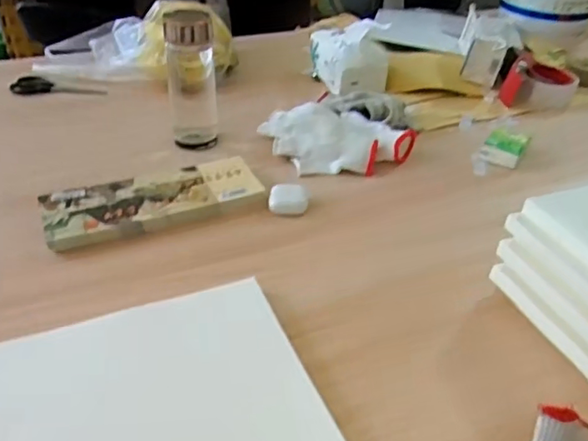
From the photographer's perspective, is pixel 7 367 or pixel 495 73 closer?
pixel 7 367

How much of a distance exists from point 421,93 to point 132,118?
0.51 m

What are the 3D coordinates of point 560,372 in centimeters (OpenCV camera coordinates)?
(24.1, 13.7, 51.0)

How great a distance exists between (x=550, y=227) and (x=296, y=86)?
61.8cm

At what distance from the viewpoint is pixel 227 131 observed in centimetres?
86.4

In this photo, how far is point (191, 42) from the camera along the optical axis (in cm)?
75.1

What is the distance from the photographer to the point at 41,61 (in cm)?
101.8

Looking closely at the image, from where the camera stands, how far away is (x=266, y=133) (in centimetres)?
84.9

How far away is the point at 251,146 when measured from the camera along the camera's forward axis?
0.83 metres

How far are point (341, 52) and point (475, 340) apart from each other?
585mm

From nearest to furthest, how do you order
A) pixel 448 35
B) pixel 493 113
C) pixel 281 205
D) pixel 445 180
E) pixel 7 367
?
1. pixel 7 367
2. pixel 281 205
3. pixel 445 180
4. pixel 493 113
5. pixel 448 35

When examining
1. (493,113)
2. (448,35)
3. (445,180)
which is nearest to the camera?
(445,180)

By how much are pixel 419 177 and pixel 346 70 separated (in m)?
0.28

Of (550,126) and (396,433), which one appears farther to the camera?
(550,126)

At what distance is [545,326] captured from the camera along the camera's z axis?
53.3cm

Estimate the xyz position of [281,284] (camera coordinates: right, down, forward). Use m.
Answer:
(-0.013, 0.069, 0.614)

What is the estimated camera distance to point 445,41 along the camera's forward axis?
119.0 centimetres

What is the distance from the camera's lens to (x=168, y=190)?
702 millimetres

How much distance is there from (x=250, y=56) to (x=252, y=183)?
1.612ft

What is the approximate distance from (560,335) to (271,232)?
13.20 inches

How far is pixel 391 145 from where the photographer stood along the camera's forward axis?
80.0cm

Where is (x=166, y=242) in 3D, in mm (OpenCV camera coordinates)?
(-151, 26, 666)

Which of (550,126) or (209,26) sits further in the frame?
(550,126)
